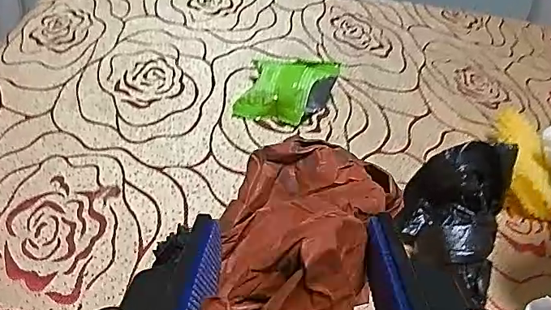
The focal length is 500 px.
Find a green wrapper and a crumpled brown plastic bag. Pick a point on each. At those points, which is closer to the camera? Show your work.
Green wrapper: at (285, 92), depth ≈ 31.7 cm
Crumpled brown plastic bag: at (289, 266), depth ≈ 11.9 cm
Depths: 11.9 < 31.7
Closer to the camera: crumpled brown plastic bag
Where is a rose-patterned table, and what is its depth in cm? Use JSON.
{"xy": [92, 122], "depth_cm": 30.0}
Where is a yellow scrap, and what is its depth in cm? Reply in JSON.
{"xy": [527, 169], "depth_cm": 27.1}
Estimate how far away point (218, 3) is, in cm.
46.1
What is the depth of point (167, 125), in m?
0.307
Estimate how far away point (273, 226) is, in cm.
12.6
